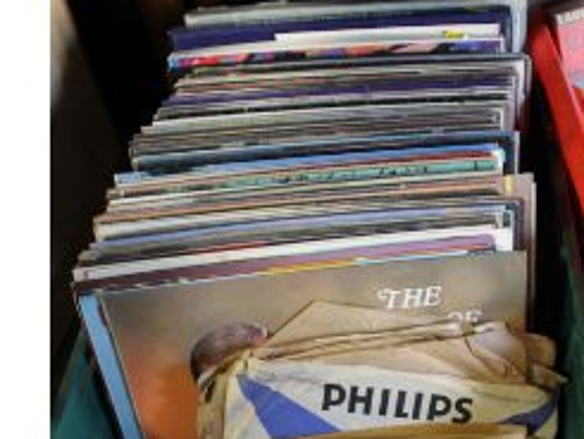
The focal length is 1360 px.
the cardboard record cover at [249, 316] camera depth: 93.2cm
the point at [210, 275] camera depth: 89.2cm
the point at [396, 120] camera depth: 92.3cm
